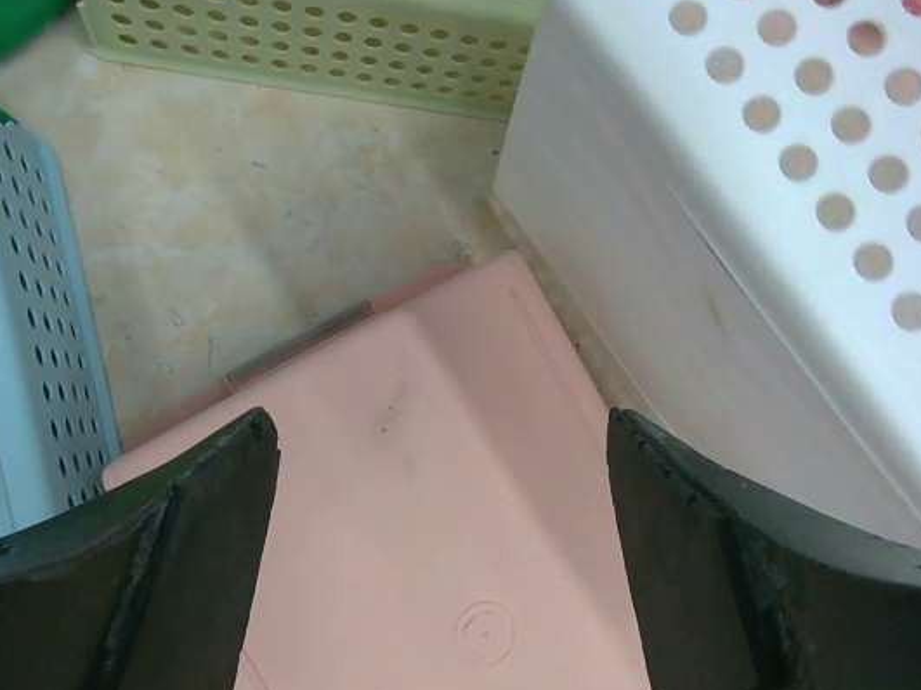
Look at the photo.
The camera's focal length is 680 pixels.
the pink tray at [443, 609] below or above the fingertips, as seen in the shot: below
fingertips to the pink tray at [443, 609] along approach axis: 0.9 centimetres
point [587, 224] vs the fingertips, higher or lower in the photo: higher
